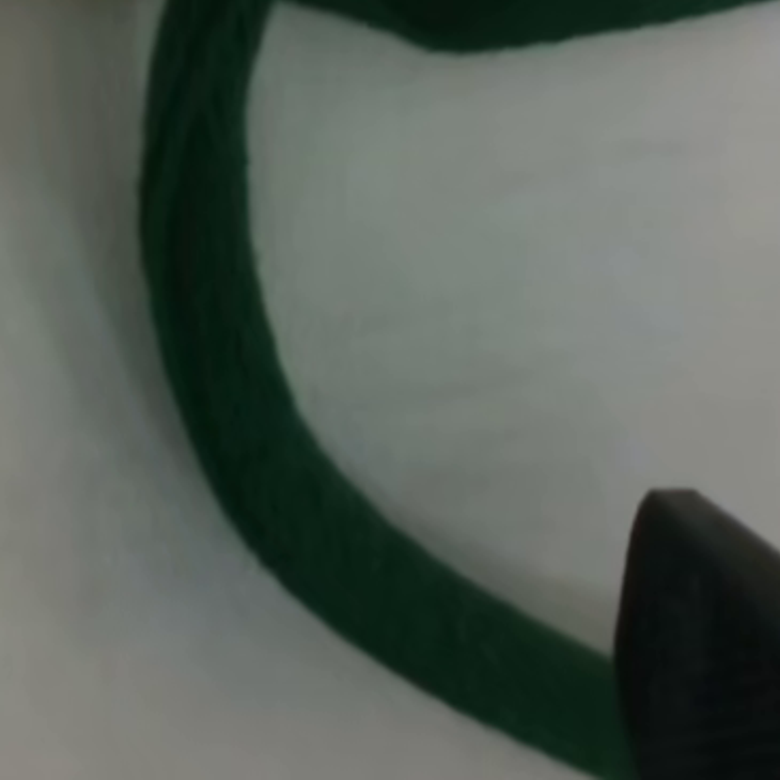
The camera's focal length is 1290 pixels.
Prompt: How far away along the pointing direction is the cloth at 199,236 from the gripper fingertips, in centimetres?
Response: roughly 7 centimetres

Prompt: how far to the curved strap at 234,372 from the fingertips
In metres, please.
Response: roughly 0.07 metres

